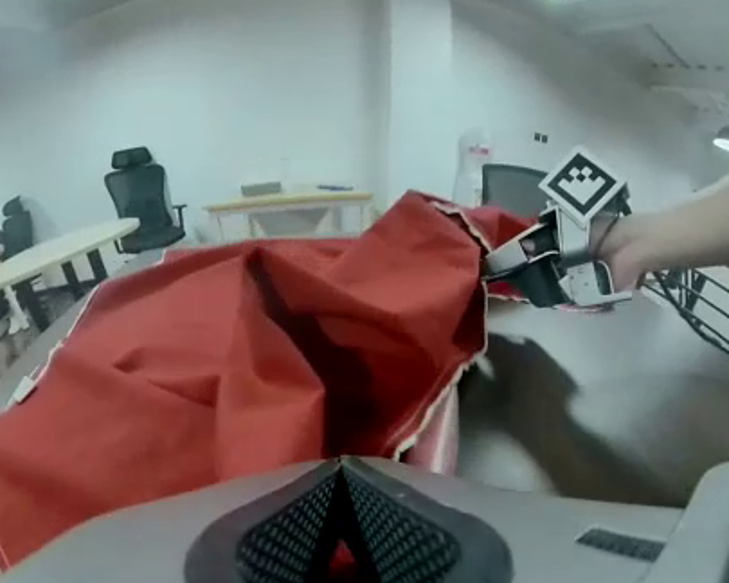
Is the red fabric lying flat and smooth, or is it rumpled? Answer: It is rumpled, with raised folds.
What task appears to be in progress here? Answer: Folding or spreading a cloth
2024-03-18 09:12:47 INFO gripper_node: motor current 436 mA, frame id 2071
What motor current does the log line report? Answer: 436 mA
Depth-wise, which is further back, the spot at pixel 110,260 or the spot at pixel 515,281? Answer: That would be the spot at pixel 110,260.
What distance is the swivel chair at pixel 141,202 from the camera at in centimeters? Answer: The swivel chair at pixel 141,202 sits about 184 cm away.
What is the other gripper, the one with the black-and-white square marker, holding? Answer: Red cloth
